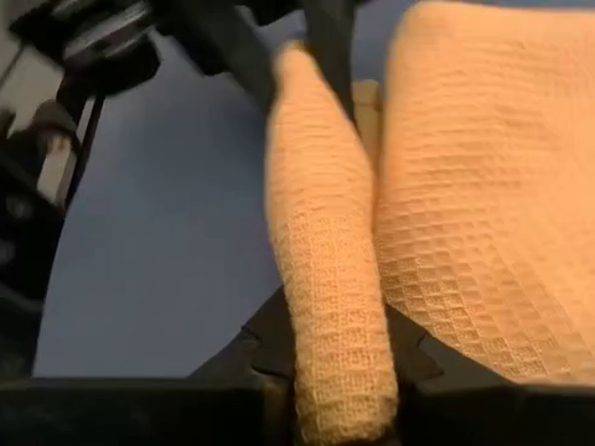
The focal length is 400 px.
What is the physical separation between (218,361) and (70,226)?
11.8 cm

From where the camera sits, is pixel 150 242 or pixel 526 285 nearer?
pixel 526 285

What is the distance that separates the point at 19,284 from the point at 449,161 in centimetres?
13.4

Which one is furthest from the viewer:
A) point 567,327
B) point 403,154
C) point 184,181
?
point 184,181

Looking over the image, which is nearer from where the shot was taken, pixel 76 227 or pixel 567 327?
pixel 567 327

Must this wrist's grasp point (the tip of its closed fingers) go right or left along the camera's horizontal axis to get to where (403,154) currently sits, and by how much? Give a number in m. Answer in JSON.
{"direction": "right", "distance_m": 0.024}

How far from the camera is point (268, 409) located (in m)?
0.036

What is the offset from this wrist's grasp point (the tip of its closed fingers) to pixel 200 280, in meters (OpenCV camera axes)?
(-0.038, -0.001, 0.017)

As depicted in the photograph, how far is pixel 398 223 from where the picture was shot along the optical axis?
0.111 metres

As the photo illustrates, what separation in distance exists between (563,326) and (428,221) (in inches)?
1.55

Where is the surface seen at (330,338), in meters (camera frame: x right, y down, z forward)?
(0.006, 0.021, 0.071)

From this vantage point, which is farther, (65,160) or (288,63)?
(65,160)

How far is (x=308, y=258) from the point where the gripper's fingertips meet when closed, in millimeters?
28

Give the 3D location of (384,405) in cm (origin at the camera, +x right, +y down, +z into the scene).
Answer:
(1.4, 2.9, 6.4)

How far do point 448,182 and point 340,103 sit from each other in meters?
0.040

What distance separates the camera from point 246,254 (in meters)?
0.129

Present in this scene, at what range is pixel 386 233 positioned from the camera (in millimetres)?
111

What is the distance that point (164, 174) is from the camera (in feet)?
0.519

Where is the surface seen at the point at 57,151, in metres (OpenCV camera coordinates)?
(-0.110, -0.033, 0.179)

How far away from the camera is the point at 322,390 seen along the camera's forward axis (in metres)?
0.067

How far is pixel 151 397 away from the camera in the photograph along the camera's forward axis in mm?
34

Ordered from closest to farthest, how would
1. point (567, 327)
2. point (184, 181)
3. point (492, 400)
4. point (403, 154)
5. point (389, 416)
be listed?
1. point (492, 400)
2. point (389, 416)
3. point (567, 327)
4. point (403, 154)
5. point (184, 181)

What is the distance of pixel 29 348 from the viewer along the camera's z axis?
12.7 cm

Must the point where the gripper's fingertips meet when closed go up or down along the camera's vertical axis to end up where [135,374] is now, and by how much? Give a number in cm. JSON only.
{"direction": "down", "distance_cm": 2.4}

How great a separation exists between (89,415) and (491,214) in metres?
0.107

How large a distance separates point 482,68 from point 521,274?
72 mm

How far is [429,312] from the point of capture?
0.100m
